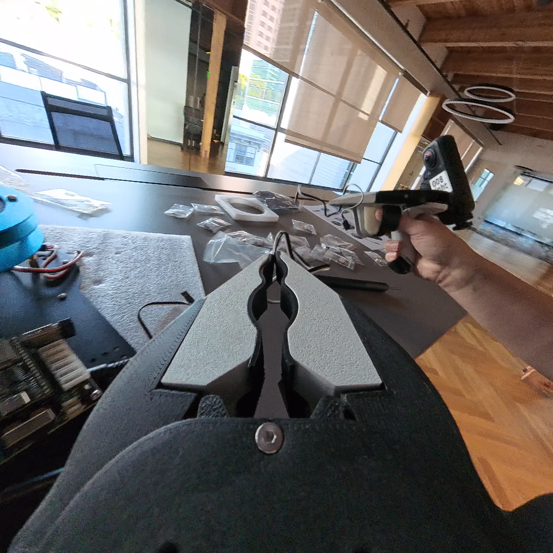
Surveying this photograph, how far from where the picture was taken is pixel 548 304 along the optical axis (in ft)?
0.877

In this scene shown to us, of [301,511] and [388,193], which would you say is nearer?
[301,511]

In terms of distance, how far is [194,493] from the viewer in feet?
0.140

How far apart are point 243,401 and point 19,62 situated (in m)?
3.727

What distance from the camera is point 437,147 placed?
1.054 feet

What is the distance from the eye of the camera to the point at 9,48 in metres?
2.092

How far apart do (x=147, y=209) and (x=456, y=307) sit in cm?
60.2

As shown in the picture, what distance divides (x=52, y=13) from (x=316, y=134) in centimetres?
352.2

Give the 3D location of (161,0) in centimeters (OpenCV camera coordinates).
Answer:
(-99.4, -238.5, 200.5)

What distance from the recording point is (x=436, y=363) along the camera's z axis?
6.321ft

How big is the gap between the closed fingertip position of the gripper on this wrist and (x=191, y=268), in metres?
0.189

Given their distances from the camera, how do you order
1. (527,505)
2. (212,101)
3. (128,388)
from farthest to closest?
(212,101)
(527,505)
(128,388)

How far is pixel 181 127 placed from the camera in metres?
2.618

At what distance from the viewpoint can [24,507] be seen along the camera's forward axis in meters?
0.108

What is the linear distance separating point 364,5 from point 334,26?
0.450m

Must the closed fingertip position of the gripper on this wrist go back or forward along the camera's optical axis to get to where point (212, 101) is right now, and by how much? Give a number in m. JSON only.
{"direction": "forward", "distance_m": 2.469}

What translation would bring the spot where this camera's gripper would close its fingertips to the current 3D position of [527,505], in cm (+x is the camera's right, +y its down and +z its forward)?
(27.0, 25.9, 9.6)

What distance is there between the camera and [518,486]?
1263 mm

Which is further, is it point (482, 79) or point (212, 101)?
point (482, 79)

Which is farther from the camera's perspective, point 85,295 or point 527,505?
point 527,505

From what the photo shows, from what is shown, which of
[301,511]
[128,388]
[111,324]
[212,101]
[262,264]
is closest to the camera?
[301,511]

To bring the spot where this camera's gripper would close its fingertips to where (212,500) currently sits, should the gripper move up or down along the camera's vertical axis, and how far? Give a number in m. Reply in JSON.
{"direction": "down", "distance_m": 0.055}

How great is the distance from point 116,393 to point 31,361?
0.119m

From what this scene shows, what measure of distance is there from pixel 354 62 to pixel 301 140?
1.424 metres

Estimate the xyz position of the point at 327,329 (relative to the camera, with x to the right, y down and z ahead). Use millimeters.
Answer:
(18, 19, 82)

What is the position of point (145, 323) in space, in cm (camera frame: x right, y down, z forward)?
(-12.2, 4.4, 21.6)

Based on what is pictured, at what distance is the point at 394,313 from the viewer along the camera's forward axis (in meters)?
0.363
